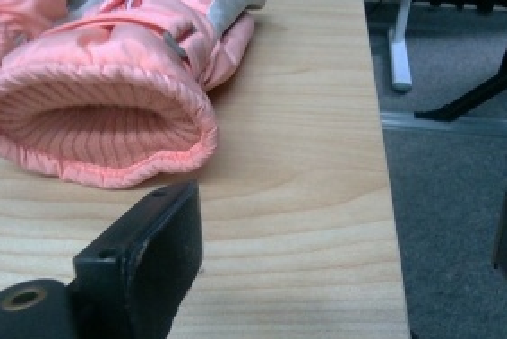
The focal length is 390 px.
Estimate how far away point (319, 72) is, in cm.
24.8
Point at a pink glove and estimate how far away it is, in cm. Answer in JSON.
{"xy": [92, 110], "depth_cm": 15.7}
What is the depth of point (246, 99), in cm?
22.4
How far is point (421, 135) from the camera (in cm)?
122.8
